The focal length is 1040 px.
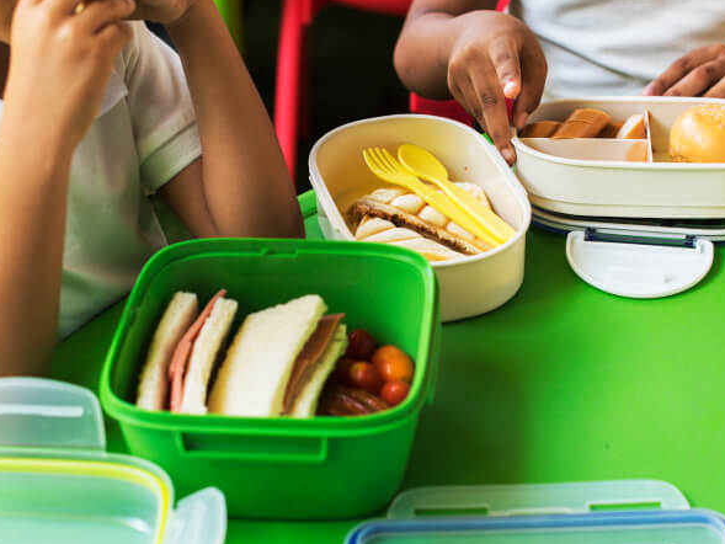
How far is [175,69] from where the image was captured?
95 centimetres

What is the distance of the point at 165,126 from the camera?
0.91 m

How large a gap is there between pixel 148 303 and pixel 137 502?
0.14 metres

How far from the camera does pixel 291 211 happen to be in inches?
35.6

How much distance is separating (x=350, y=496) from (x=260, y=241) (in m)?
0.20

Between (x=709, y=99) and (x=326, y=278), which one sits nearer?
(x=326, y=278)

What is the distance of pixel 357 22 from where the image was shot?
8.81ft

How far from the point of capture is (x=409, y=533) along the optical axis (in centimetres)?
59

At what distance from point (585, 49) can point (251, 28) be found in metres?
1.55

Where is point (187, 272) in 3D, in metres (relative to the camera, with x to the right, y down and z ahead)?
(-0.12, 0.00, 0.72)

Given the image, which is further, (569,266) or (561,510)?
(569,266)

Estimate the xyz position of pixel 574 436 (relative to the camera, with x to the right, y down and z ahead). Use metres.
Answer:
(0.14, 0.11, 0.67)

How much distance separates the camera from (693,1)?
1135mm

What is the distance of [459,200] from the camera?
0.84 m

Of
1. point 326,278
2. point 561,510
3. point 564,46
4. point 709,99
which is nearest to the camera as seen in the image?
point 561,510

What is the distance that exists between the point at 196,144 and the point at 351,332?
0.95 ft

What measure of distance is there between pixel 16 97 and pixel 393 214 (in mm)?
289

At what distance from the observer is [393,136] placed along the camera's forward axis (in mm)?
917

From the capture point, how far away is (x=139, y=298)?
0.68 meters

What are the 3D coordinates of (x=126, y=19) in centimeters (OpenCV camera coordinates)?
(-17, -19, 80)

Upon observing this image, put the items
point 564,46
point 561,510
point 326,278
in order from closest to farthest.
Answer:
point 561,510, point 326,278, point 564,46

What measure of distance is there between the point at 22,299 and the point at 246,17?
205 centimetres
